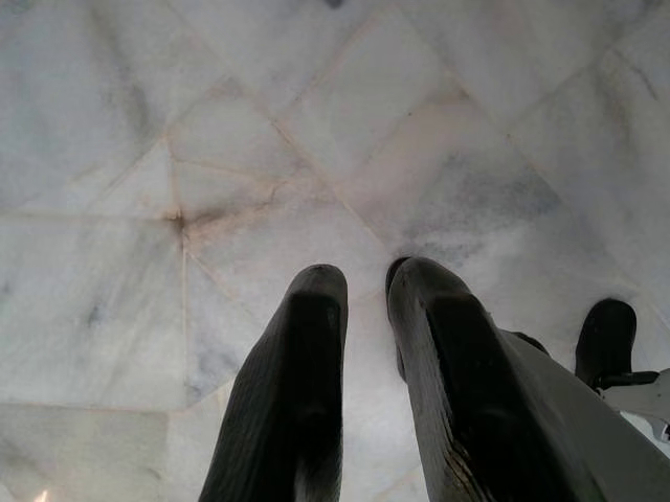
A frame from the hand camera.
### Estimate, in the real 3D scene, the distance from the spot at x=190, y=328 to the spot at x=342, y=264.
around 267 millimeters

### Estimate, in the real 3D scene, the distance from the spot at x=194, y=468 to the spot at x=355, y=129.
around 600 millimeters

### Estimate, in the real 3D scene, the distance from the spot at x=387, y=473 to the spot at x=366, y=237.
around 369 millimeters

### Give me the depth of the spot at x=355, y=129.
around 654 millimeters

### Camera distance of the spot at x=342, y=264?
around 661 millimeters

